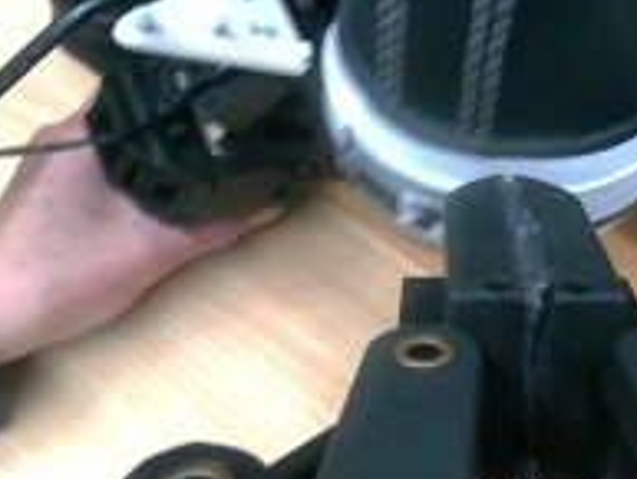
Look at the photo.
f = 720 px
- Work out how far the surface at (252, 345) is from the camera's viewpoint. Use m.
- 0.342 m.
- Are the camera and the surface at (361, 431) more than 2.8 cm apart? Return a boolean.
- True
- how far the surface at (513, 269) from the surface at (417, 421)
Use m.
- 0.029 m.
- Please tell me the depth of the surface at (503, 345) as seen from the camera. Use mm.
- 81 mm.
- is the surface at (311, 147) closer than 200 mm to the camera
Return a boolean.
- False
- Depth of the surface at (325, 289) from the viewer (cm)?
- 35.4 cm.
